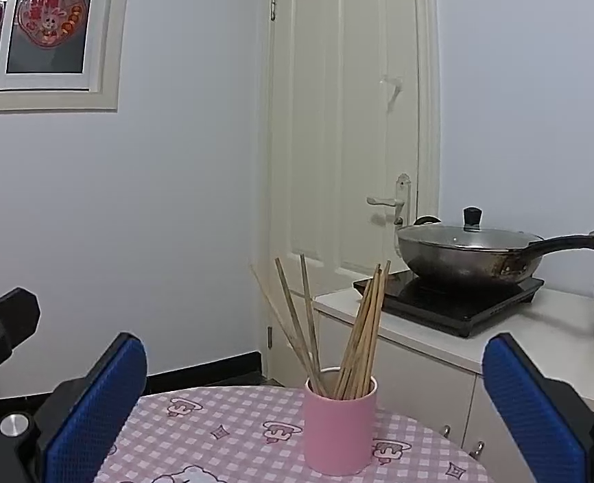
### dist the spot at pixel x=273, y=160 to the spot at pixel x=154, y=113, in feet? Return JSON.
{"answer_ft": 1.8}

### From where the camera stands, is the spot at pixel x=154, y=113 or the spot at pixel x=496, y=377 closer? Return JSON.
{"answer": "spot at pixel x=496, y=377"}

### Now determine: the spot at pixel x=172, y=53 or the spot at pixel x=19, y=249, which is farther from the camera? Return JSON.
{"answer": "spot at pixel x=172, y=53"}

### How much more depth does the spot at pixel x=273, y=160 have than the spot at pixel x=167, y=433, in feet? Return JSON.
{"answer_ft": 4.5}

